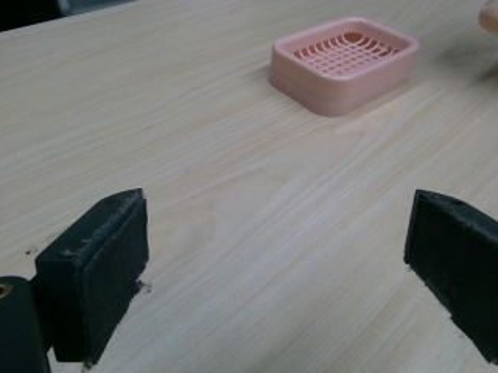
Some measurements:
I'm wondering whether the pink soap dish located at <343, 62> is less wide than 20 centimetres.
Yes

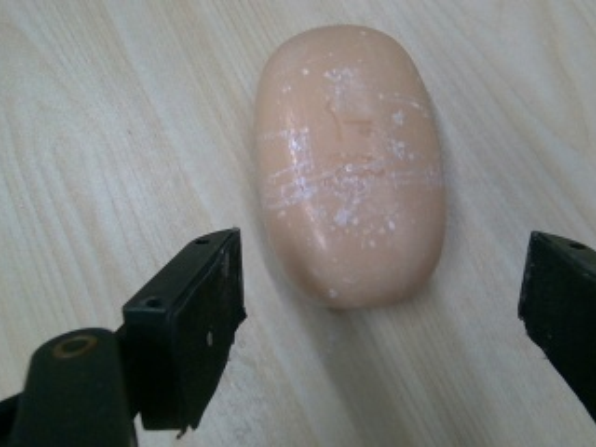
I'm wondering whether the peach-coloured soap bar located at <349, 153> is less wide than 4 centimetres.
No

